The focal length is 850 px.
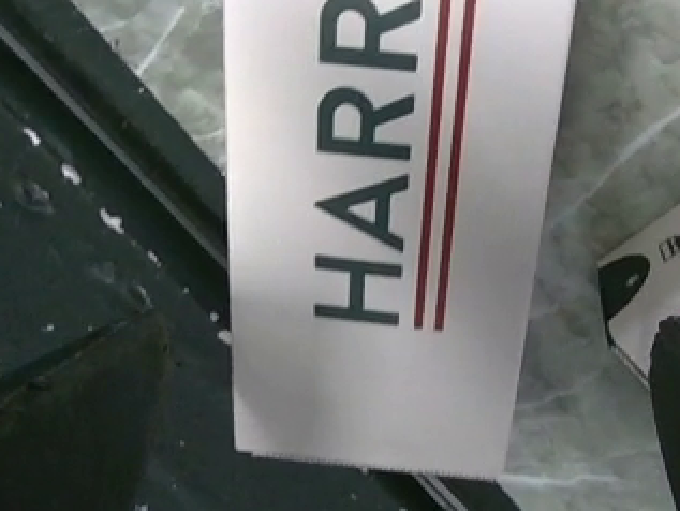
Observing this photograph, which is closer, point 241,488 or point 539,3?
point 539,3

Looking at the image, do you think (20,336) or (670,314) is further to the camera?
(20,336)

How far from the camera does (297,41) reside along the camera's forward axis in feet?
0.452

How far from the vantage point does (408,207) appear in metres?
0.148

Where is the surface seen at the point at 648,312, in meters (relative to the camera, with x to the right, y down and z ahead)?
(0.057, 0.011, 0.151)

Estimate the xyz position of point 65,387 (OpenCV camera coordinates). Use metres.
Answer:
(-0.036, 0.017, 0.115)

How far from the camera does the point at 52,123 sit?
0.630ft

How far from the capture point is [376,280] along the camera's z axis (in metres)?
0.156

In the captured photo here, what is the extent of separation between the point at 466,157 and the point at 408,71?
1.8cm

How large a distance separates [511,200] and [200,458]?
0.402ft

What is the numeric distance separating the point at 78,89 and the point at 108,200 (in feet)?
0.084

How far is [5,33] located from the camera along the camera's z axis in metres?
0.185

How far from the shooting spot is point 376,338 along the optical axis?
16.1cm

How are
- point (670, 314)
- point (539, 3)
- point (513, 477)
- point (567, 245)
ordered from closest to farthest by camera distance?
1. point (539, 3)
2. point (670, 314)
3. point (567, 245)
4. point (513, 477)

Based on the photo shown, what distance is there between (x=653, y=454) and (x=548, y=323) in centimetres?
4.7

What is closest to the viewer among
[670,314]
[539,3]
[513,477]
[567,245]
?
[539,3]

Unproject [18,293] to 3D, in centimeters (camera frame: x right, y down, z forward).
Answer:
(-7.7, 0.9, 21.2)

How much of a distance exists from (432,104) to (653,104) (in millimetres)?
55

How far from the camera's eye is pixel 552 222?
181 mm

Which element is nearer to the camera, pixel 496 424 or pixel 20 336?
pixel 496 424

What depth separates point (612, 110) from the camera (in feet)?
0.548

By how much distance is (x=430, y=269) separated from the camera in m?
0.153
